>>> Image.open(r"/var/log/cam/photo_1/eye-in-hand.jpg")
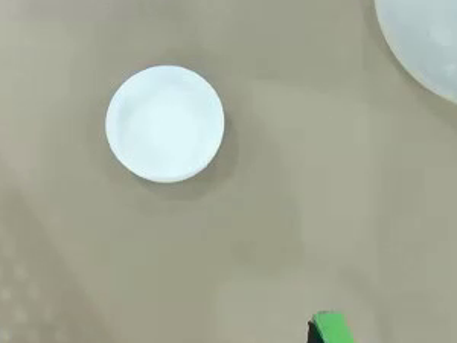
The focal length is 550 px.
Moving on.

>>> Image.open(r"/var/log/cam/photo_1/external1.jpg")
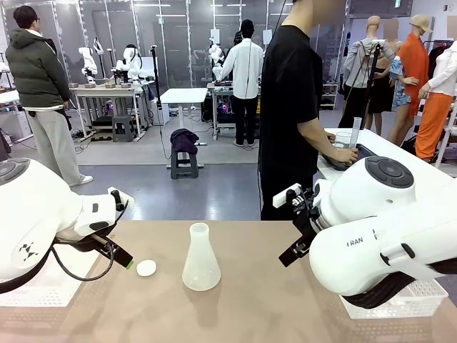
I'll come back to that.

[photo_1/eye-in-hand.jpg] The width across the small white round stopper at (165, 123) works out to 5.4 cm.
